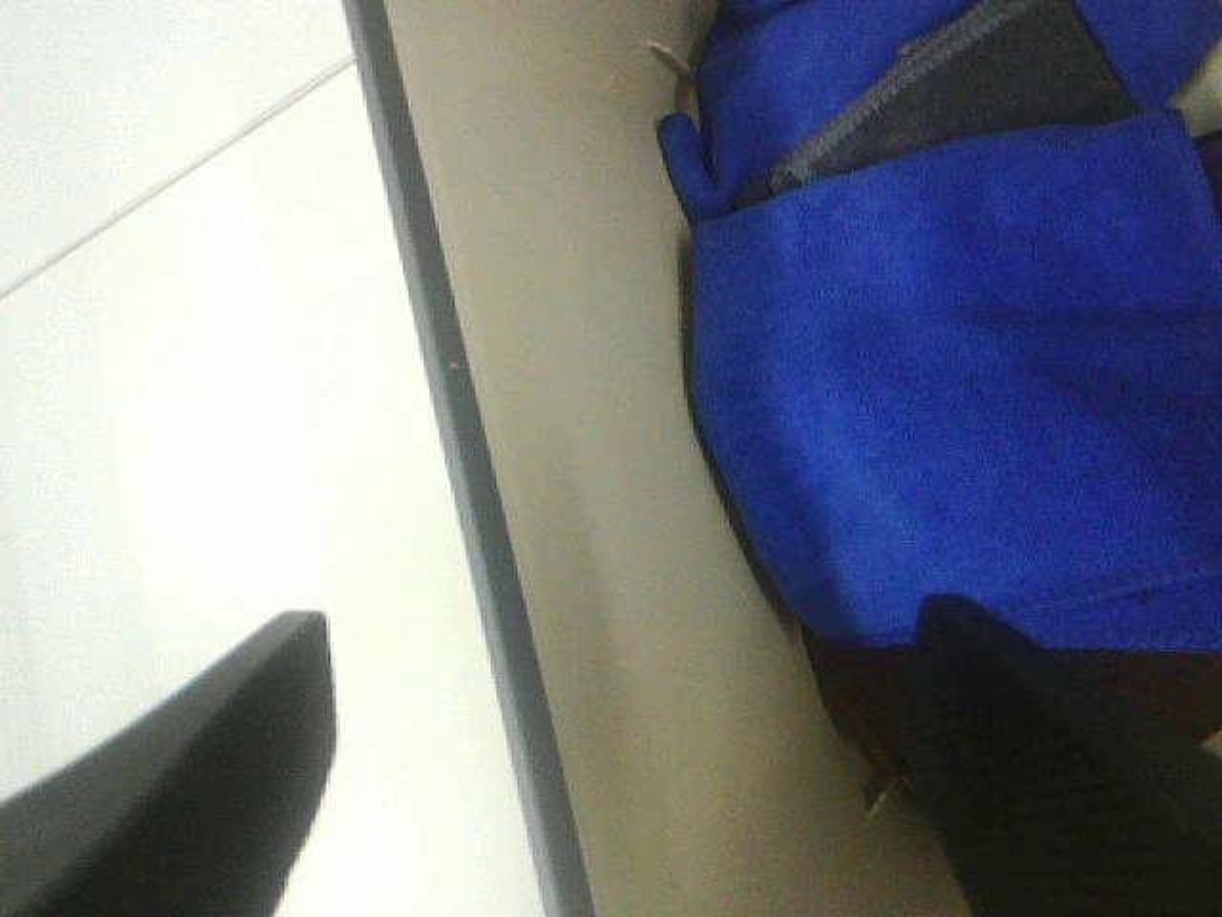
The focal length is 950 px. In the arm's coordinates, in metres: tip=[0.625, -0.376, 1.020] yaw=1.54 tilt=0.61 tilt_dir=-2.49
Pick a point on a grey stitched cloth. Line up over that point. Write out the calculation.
Grey stitched cloth: at (1016, 65)
Spot straight below the gripper: (839, 583)
Error right in the picture ≈ 0.055 m
Error up in the picture ≈ 0.167 m
Picture right, in the arm's axes = (cos(yaw), sin(yaw)) = (cos(1.54), sin(1.54)) = (0.031, 1.000)
Picture up, in the arm's axes = (-sin(yaw), cos(yaw)) = (-1.000, 0.031)
Move = error right * picture right + error up * picture up = 0.055 * (0.031, 1.000) + 0.167 * (-1.000, 0.031) = (-0.165, 0.060) m
Target = tip + move = (0.625, -0.376) + (-0.165, 0.060) = (0.460, -0.316) m
Distance to move = sqrt((-0.165)^2 + 0.060^2) = 0.176 m
Lined up before moving (within 0.02 m)? 0.176 >= 0.02, so no
